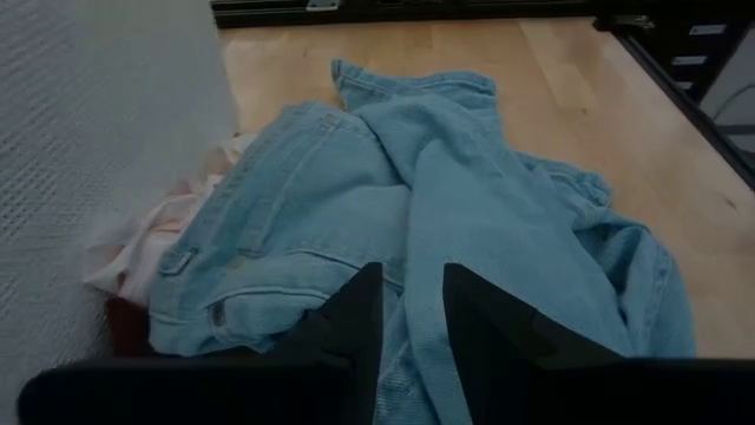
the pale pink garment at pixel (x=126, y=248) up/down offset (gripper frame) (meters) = down 0.031
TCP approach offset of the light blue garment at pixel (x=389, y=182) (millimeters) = 144
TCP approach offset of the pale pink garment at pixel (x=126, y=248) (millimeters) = 91
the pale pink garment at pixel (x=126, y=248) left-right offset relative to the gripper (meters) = left 0.148
